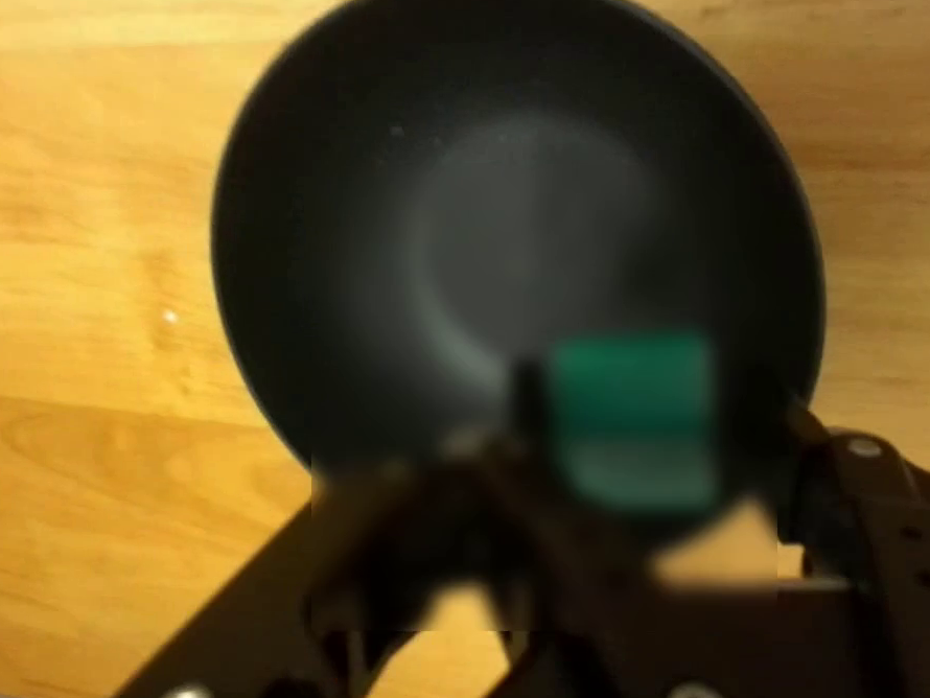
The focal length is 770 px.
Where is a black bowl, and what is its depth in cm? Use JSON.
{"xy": [305, 237], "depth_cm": 25.0}
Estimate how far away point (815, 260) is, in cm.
18.4
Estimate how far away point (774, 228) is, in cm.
20.0
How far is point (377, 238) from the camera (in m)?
0.263
